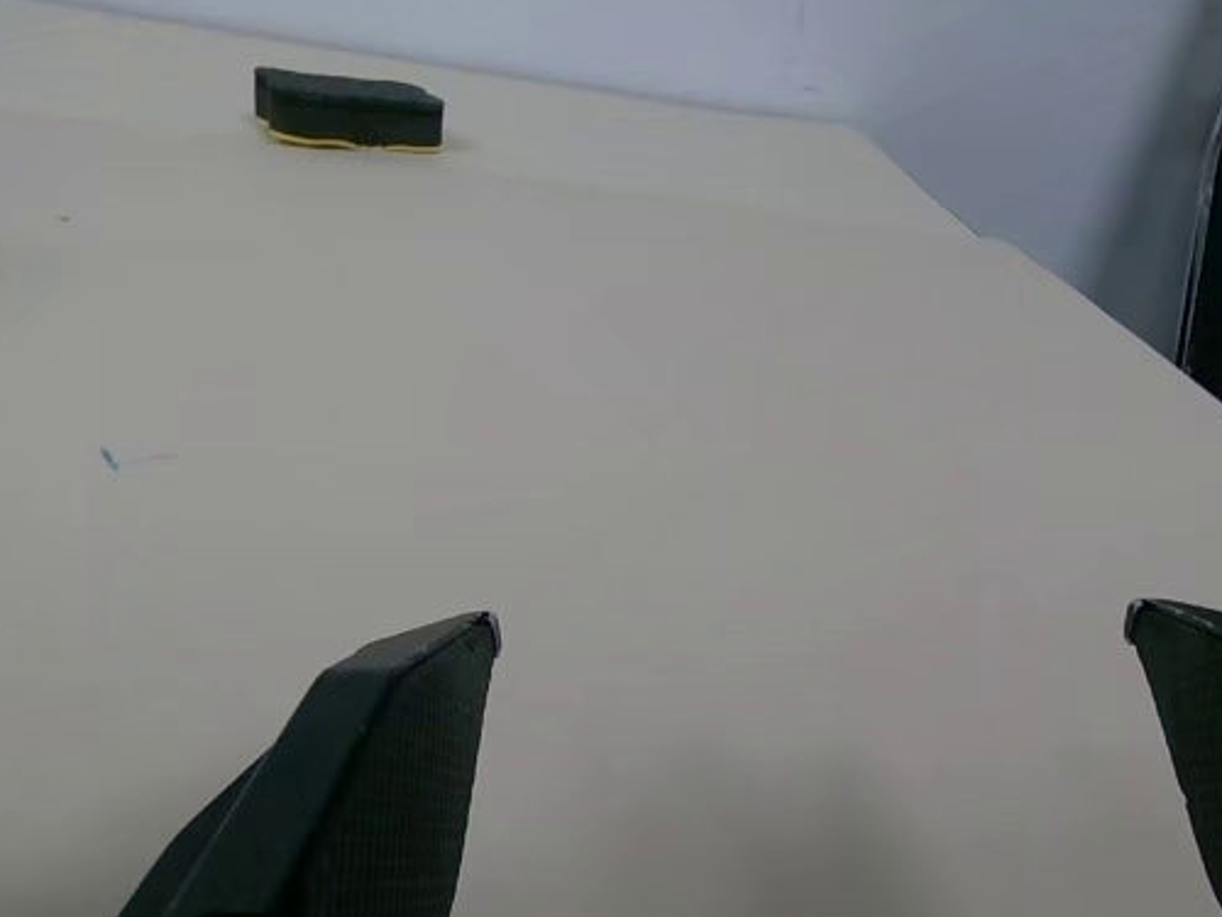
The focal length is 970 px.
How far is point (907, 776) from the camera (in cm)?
16.1
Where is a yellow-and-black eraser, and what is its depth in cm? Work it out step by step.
Location: (304, 108)
Edges: (254, 103), (441, 123)
Span in the image = √((441 − 254)² + (123 − 103)²) = 188 px
Physical span ≈ 7.8 cm
Distance from the camera = focal length × physical span / span in the image = 970 × 7.8 / 188 = 40.2 cm
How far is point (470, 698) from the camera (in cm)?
9.6
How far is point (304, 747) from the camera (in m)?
0.069
